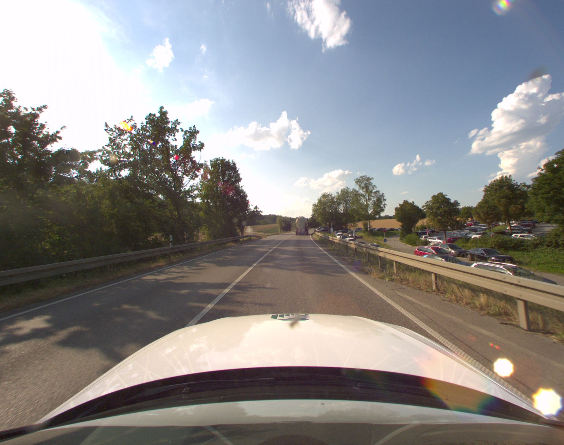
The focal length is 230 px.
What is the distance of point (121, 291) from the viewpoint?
5862 mm

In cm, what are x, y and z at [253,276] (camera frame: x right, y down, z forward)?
(-88, 169, 727)

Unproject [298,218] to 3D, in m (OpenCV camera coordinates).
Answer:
(3.37, -0.72, 46.65)

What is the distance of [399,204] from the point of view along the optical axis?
6148 centimetres

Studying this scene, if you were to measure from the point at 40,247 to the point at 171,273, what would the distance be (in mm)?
5117

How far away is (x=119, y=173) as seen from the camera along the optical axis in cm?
1632

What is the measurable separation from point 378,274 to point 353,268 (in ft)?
4.95

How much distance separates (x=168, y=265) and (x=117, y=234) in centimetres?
605

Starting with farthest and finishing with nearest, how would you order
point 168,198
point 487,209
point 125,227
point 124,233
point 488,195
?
1. point 488,195
2. point 487,209
3. point 168,198
4. point 125,227
5. point 124,233

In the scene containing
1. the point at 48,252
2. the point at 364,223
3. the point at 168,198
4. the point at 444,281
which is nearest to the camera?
the point at 444,281

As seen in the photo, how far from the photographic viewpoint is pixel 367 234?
58092 mm

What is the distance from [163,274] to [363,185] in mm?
57893

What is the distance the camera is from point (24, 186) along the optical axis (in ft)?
31.4

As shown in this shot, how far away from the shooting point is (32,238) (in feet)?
26.5

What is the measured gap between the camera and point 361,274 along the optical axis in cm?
735

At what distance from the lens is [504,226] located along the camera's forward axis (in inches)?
2638

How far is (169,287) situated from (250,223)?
54575 millimetres

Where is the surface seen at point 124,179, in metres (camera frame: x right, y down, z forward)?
(-11.26, -3.05, 16.88)

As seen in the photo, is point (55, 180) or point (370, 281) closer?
point (370, 281)

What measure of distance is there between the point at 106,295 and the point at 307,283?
4.92m

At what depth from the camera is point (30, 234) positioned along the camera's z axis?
7718 mm

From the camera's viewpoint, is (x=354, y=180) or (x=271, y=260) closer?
(x=271, y=260)

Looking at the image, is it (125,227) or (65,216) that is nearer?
(65,216)
